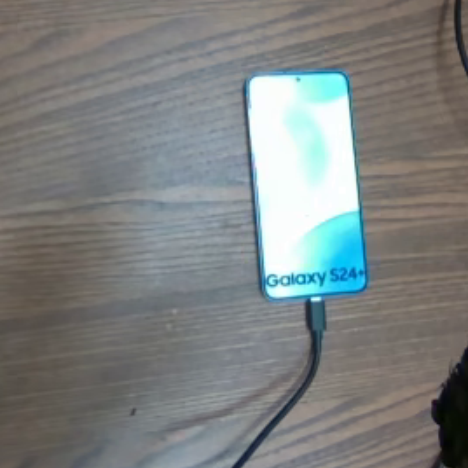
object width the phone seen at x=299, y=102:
3.0 inches
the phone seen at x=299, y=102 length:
6.2 inches
